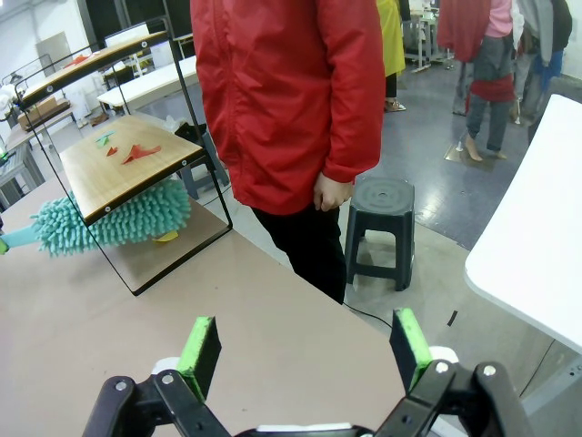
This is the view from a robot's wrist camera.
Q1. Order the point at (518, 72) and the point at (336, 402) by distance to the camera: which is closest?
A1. The point at (336, 402).

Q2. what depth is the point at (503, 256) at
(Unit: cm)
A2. 42.8 centimeters.

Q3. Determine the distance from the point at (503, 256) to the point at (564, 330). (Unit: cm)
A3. 15.5 centimeters.

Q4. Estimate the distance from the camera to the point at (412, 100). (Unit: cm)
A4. 316.6 centimeters.

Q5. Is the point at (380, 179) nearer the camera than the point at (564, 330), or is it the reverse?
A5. The point at (564, 330).

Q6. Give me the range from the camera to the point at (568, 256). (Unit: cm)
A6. 39.6 centimeters.

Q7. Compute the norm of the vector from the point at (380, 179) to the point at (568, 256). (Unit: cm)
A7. 104.3 centimeters.

